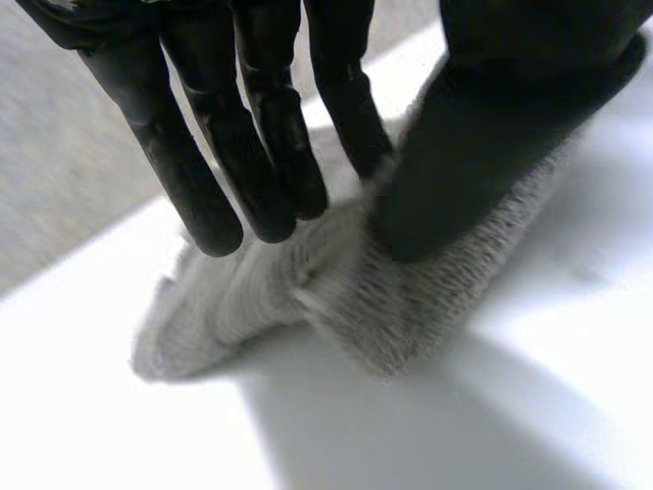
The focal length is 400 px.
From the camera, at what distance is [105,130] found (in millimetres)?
635

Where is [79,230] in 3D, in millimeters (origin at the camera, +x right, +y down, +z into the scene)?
(-406, -30, 651)

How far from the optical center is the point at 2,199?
594mm

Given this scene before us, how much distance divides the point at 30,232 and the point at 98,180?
5.07 inches

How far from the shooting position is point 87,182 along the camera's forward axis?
0.64m

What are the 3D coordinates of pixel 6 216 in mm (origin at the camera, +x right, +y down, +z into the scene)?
(-486, -48, 602)

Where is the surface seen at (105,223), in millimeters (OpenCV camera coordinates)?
(-370, -42, 665)

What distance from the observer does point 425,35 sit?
82.0 centimetres

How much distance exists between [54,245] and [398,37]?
763mm

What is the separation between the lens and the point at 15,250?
24.28 inches

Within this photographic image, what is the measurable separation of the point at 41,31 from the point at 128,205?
271 mm

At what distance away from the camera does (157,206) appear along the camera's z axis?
649 mm

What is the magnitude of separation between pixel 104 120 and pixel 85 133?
0.04 meters

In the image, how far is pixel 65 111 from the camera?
604 millimetres

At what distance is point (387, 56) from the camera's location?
80.4cm

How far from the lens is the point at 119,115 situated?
2.097 feet
